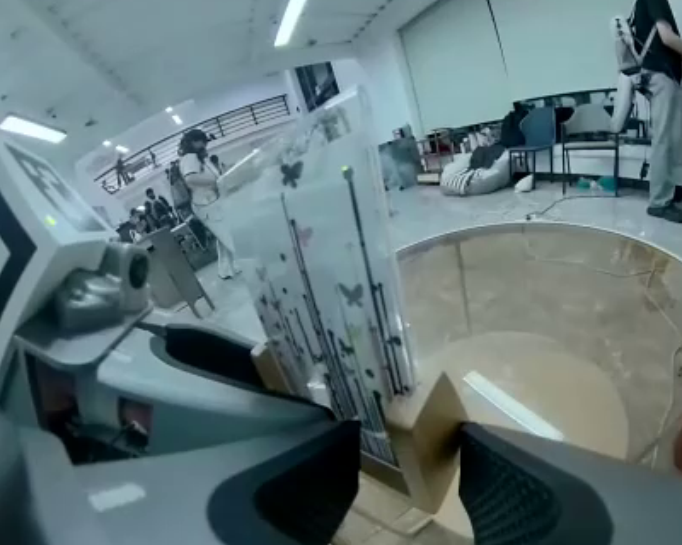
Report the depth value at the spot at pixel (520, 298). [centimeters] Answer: 47.2 centimeters
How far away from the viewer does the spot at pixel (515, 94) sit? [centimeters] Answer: 213.4 centimeters
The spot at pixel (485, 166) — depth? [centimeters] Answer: 247.2 centimeters
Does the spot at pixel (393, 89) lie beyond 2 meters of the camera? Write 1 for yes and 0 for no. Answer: 1
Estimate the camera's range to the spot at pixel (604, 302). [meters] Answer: 0.296 meters
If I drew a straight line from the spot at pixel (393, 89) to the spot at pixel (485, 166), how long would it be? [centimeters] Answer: 237.9 centimeters
